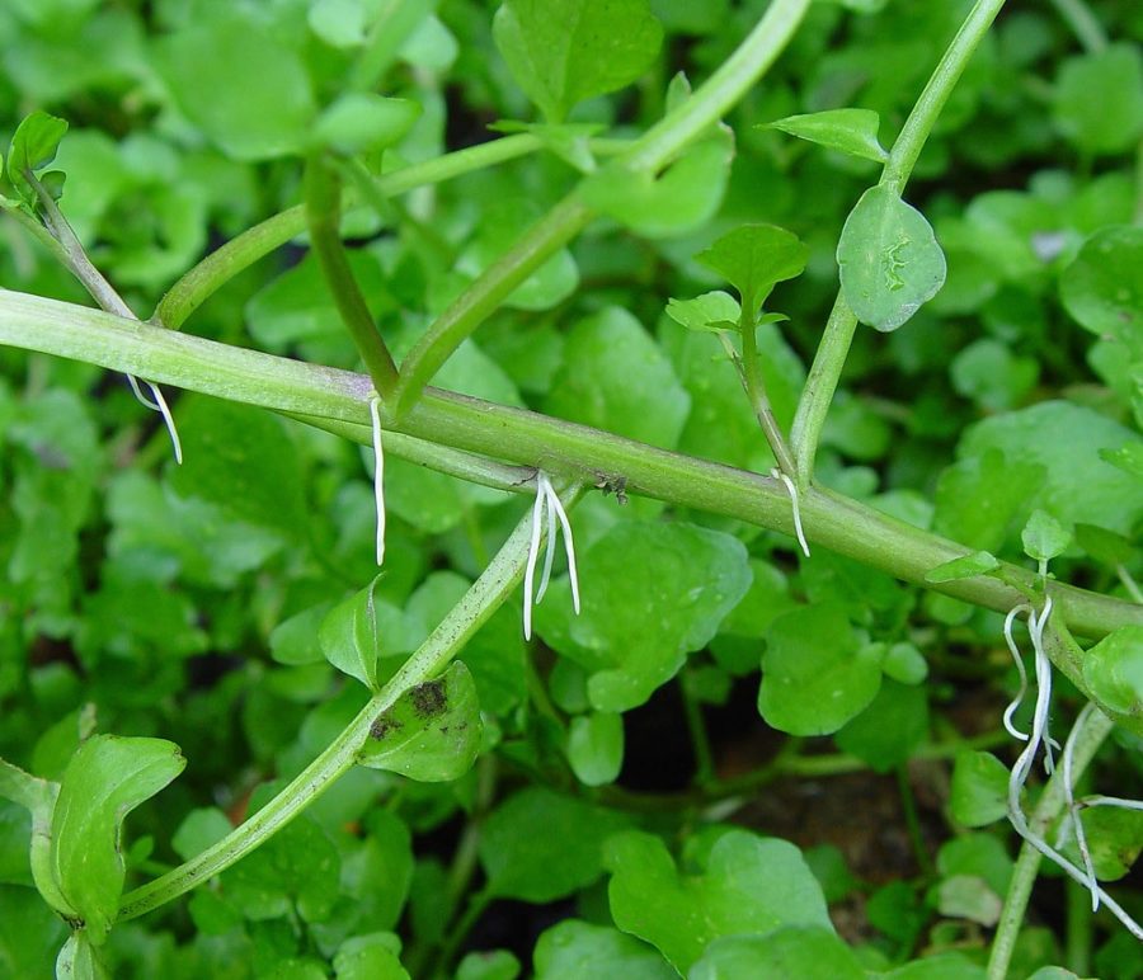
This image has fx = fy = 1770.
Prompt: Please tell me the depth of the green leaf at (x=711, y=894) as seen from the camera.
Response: 23.0 centimetres

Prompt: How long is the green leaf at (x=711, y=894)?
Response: 2.7 centimetres

